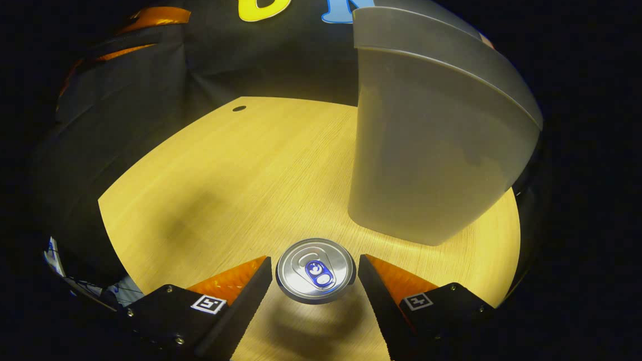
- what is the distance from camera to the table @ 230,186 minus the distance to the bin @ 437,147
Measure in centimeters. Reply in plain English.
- The gap is 18.3 cm.
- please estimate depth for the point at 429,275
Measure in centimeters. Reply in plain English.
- The point at 429,275 sits about 18.6 cm away.
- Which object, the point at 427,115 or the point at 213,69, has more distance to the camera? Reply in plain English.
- The farther one is the point at 213,69.
